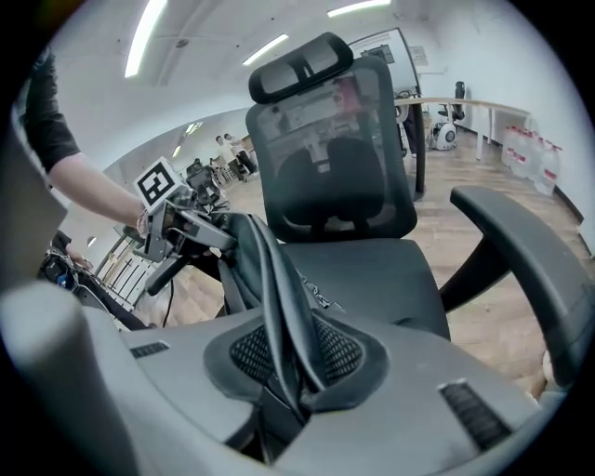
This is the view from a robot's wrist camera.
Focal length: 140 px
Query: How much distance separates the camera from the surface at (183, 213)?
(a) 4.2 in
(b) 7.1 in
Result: (b) 7.1 in
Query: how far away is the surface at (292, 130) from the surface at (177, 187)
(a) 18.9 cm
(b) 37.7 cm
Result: (b) 37.7 cm
